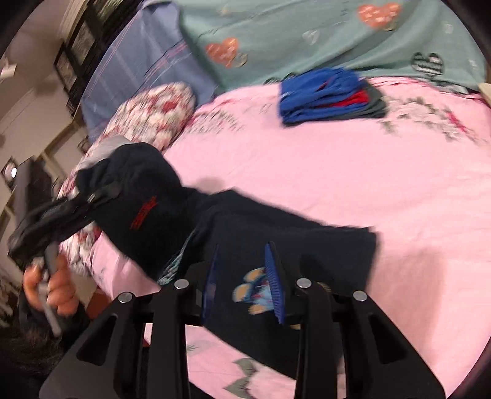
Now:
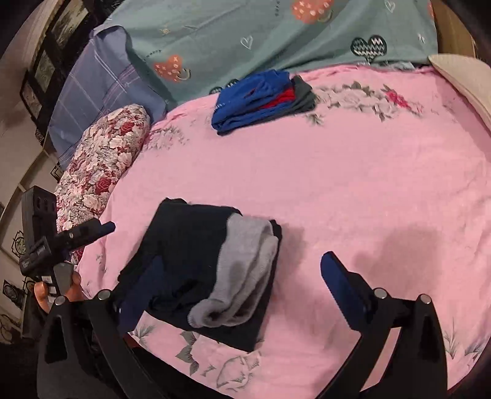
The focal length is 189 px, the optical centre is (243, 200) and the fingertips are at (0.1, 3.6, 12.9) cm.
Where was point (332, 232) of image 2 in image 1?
[422, 251]
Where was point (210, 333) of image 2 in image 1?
[279, 365]
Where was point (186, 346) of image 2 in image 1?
[241, 378]
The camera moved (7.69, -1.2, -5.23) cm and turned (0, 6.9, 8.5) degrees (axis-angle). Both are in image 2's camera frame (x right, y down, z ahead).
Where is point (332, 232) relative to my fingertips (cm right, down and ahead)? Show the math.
Same point in image 1: (422, 251)
Lens distortion: too large to triangulate
Depth by eye ≈ 20.8 cm
Right of the camera ≈ 10.8 cm
Down from the camera ≈ 4.0 cm
Offset = (right, down, depth) − fingertips = (10.8, 4.0, 20.8) − (0.1, 3.6, 12.9) = (10.7, 0.4, 7.9) cm
Is that point where the fingertips would close? no
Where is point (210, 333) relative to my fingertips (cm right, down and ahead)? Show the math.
Same point in image 1: (279, 365)
Lens distortion: too large to triangulate
Depth by eye ≈ 16.2 cm
Right of the camera ≈ -3.5 cm
Down from the camera ≈ 14.2 cm
Offset = (right, down, depth) − fingertips = (-3.5, 14.2, 16.2) − (0.1, 3.6, 12.9) = (-3.6, 10.6, 3.3) cm
Is that point where the fingertips would close? no
